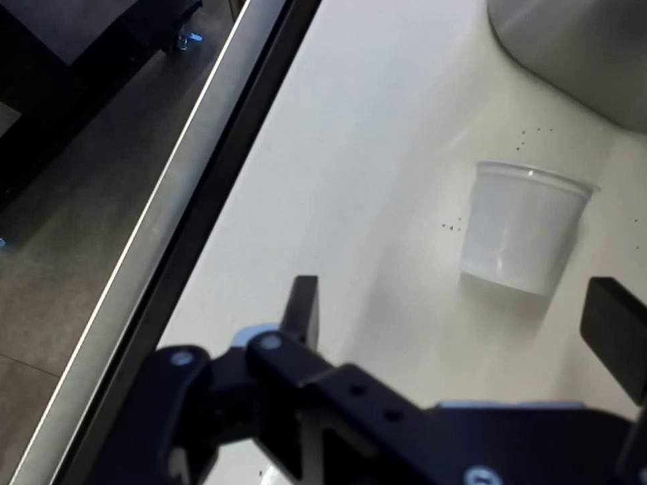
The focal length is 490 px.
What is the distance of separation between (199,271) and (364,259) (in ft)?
0.227

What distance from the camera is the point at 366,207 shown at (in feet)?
0.703

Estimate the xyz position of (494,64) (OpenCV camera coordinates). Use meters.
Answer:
(0.078, -0.081, 0.220)

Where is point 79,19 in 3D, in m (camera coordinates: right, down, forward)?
(-0.487, -0.447, 1.032)

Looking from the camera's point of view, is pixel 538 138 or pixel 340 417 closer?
pixel 340 417

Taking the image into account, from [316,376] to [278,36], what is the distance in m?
0.204

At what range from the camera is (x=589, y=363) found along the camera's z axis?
0.218m

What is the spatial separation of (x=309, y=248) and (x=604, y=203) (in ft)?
0.452

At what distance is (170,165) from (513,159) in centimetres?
16.8

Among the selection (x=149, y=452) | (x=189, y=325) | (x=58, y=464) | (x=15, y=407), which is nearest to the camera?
(x=149, y=452)

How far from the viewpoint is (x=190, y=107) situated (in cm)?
108.4

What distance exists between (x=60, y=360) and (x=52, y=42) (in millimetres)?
643

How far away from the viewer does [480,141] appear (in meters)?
0.219

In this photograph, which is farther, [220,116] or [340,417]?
[220,116]

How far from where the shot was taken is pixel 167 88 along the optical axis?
1.078 meters

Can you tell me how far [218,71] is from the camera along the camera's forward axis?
26.2cm

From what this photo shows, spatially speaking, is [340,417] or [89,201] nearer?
[340,417]

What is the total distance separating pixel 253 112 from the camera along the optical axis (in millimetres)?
255

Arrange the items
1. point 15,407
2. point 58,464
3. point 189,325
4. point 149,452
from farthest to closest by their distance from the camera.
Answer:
point 15,407 → point 58,464 → point 189,325 → point 149,452

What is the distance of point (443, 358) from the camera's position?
213 millimetres

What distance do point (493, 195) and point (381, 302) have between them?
0.065 meters

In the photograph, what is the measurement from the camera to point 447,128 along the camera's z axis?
218 millimetres

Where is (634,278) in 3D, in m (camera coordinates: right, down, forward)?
(0.145, 0.017, 0.221)
